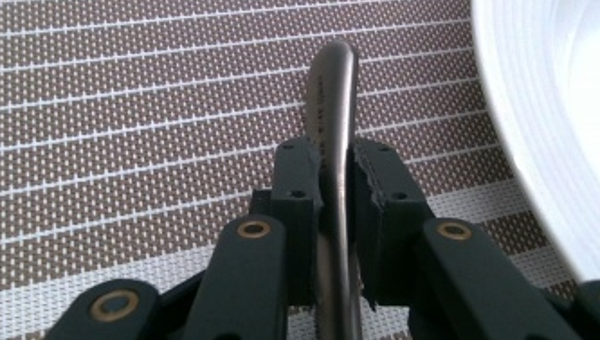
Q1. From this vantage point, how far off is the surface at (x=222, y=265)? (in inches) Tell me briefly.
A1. The range from the camera to the surface at (x=222, y=265) is 2.5 inches.

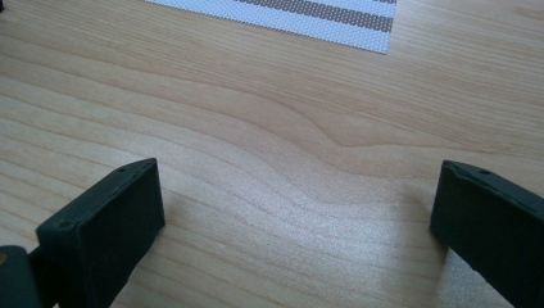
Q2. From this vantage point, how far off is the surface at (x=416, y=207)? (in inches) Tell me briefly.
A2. The range from the camera to the surface at (x=416, y=207) is 3.9 inches.

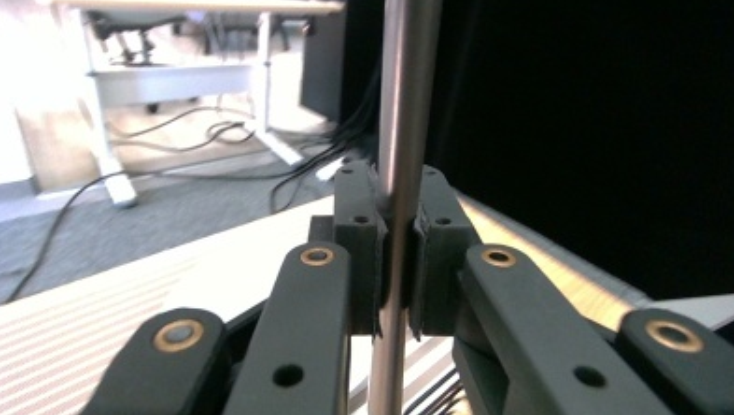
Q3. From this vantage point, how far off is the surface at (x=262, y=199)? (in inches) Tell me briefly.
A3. The range from the camera to the surface at (x=262, y=199) is 66.8 inches.

